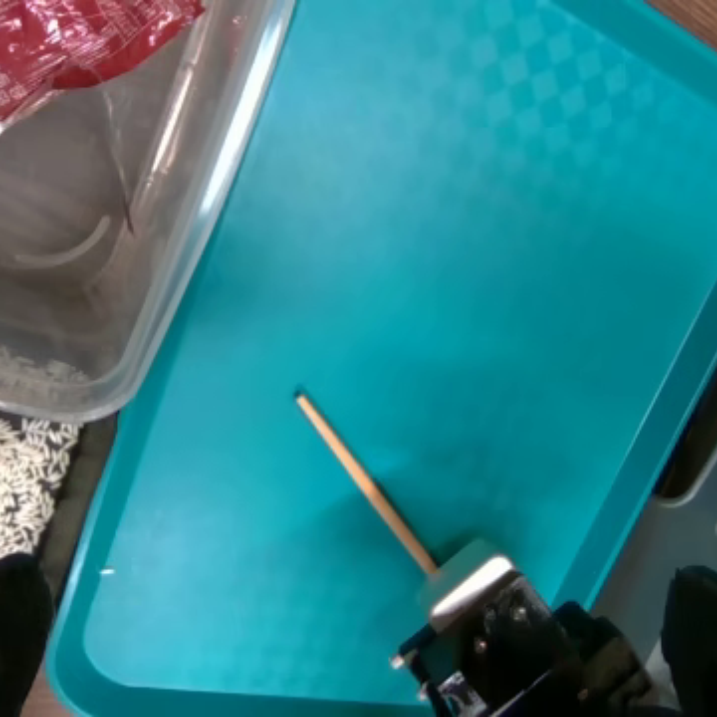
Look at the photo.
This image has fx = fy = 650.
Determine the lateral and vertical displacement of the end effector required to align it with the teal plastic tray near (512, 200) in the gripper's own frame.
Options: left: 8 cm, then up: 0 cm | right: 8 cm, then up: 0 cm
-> right: 8 cm, then up: 0 cm
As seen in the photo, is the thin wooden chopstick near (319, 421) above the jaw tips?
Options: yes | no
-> yes
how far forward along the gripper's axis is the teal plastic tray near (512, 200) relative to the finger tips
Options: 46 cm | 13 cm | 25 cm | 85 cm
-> 25 cm
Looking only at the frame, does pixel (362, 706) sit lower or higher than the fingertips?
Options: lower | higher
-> lower
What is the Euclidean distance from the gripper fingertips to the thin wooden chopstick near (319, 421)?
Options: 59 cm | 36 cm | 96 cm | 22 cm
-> 22 cm
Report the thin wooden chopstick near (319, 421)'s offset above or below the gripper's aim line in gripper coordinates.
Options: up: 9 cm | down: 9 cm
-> down: 9 cm
